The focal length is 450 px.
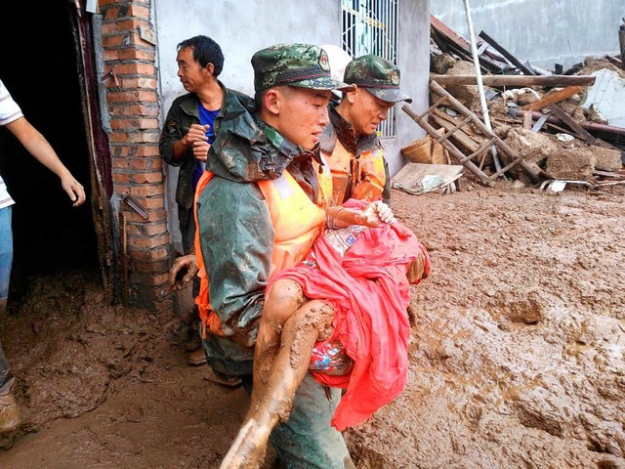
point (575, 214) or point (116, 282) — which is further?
point (575, 214)

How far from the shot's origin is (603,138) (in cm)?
879

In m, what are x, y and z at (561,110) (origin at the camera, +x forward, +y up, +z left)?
(8.85, 2.44, -4.90)

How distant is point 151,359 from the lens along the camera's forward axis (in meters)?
3.30

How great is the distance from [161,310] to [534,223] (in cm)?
397

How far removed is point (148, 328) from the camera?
3.35 meters

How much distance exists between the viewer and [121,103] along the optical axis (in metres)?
3.14

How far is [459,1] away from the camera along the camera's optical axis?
49.9ft

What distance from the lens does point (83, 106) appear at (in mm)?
3191

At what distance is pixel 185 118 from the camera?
3104 millimetres

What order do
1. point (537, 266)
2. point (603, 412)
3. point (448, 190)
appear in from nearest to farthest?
1. point (603, 412)
2. point (537, 266)
3. point (448, 190)

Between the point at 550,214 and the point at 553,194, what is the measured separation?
4.36 feet

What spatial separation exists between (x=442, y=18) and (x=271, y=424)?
17351mm

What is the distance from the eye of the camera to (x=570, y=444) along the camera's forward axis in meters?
2.17

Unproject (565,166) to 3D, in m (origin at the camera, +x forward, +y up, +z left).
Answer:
(6.87, 1.04, -3.88)

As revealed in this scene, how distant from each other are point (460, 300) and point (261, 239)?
93.3 inches

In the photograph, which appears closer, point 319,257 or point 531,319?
point 319,257

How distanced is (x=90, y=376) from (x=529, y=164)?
268 inches

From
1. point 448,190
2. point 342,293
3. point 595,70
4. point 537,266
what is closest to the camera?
point 342,293

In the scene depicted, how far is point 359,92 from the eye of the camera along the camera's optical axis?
275 centimetres

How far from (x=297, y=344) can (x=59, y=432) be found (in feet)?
7.10

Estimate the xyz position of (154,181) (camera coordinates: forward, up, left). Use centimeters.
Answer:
(324, 38, 114)
